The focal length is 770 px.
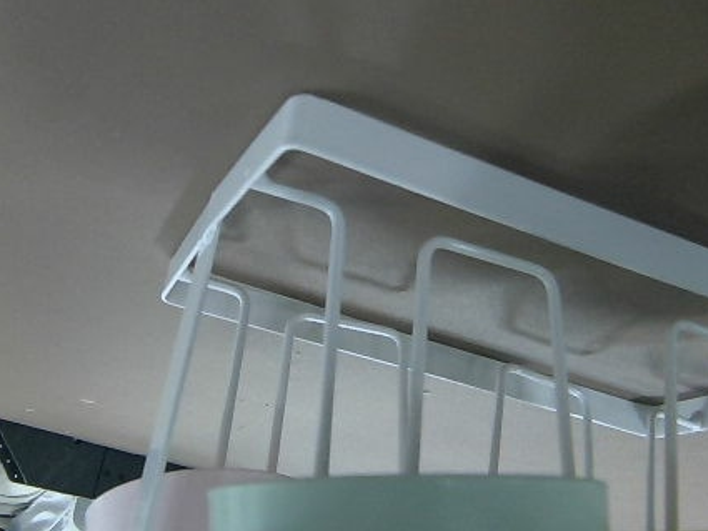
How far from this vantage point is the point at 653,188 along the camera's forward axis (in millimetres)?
194

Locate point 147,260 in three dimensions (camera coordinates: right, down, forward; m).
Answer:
(-0.077, -0.002, 0.286)

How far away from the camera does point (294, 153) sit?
0.659 feet

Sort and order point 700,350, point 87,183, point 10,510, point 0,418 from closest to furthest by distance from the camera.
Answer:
point 87,183 < point 700,350 < point 0,418 < point 10,510

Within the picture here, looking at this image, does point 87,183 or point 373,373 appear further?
point 373,373

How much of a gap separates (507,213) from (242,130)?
0.070 meters

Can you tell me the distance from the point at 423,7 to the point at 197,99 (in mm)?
65

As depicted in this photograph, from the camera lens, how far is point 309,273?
27.8 centimetres

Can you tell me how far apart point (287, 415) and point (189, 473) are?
10.14 inches

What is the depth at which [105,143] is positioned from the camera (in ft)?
0.690

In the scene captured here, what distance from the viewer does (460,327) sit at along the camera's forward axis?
0.305 metres

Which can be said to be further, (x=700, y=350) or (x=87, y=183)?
(x=700, y=350)

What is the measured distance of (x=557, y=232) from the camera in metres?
0.197

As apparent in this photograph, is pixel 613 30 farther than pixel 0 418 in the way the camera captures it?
No

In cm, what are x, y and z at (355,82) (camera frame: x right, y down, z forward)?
(0.0, -4.1, 17.1)

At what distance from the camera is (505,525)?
12.1 centimetres

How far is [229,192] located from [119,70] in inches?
1.76

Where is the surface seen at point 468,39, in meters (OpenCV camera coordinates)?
(0.023, -0.045, 0.153)

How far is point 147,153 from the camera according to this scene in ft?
0.696

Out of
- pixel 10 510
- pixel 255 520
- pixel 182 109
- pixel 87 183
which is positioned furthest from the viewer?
pixel 10 510

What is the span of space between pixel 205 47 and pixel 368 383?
0.254m

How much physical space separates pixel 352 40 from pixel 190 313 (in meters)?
0.095

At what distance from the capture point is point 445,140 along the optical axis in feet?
0.613
